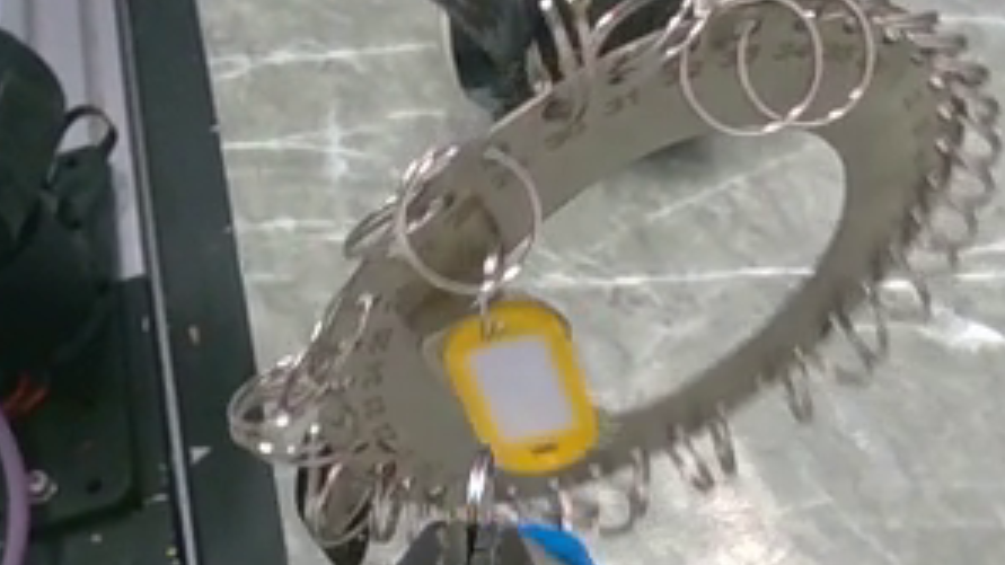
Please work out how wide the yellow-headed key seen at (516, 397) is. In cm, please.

roughly 2.1 cm

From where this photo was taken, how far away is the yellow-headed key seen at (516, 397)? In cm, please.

Close to 22.5 cm.

